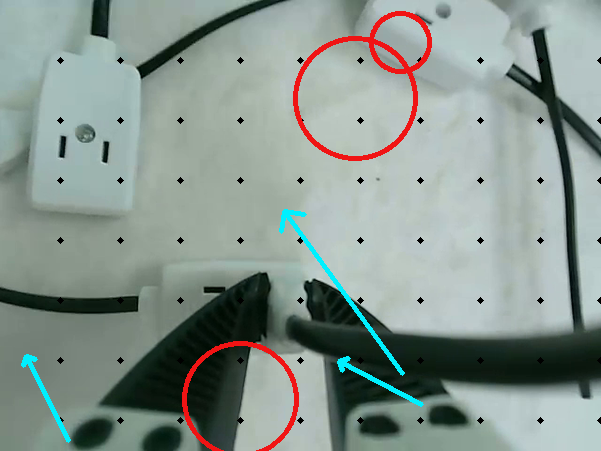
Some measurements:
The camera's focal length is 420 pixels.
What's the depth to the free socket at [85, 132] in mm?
131
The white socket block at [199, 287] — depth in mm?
143
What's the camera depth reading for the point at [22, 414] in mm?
145
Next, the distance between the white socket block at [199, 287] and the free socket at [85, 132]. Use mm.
60
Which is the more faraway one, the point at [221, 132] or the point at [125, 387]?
point at [221, 132]
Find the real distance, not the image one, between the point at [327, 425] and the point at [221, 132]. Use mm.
114
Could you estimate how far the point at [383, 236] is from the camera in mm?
159
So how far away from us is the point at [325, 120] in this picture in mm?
159
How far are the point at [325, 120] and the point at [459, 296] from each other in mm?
83
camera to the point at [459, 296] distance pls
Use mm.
161
